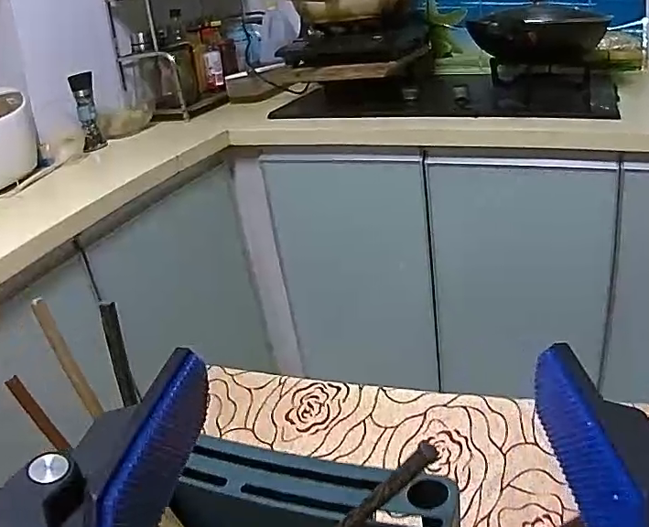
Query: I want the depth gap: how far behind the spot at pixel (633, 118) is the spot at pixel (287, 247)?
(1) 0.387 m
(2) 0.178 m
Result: 1
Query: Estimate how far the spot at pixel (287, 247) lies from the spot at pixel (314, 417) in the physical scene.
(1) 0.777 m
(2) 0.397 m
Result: 1
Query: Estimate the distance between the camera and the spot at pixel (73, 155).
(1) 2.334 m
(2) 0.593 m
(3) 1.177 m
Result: 3
